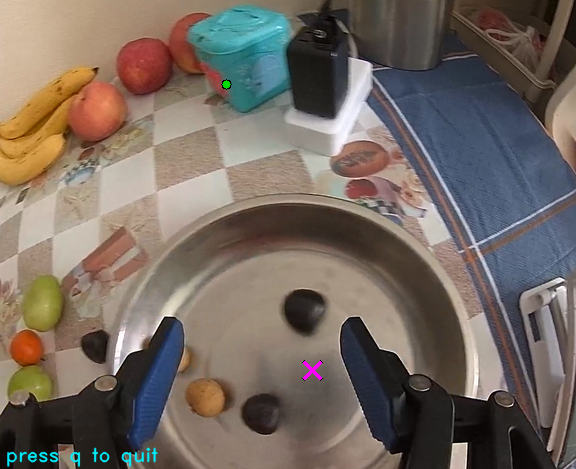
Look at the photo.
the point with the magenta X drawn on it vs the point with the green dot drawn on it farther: the point with the green dot drawn on it
